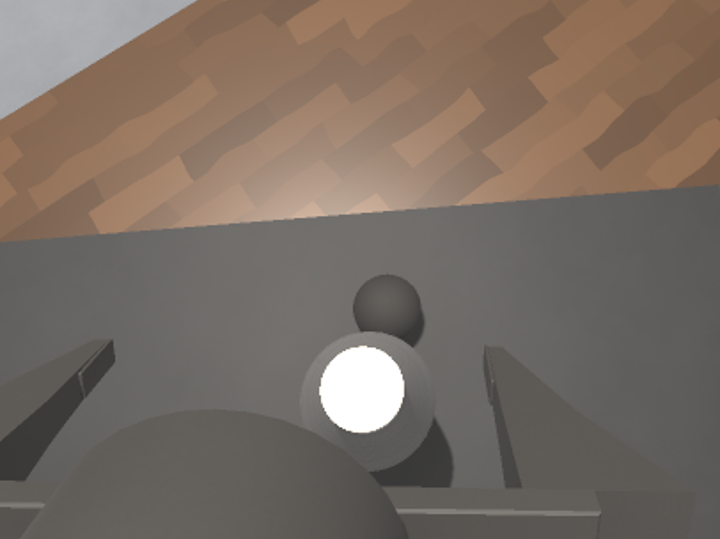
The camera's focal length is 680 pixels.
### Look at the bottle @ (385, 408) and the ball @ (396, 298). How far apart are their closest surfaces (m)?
around 0.010 m

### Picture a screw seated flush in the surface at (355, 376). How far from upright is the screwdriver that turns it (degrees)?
around 0 deg

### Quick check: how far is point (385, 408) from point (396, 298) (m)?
around 0.141 m

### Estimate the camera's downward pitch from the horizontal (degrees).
around 75 deg

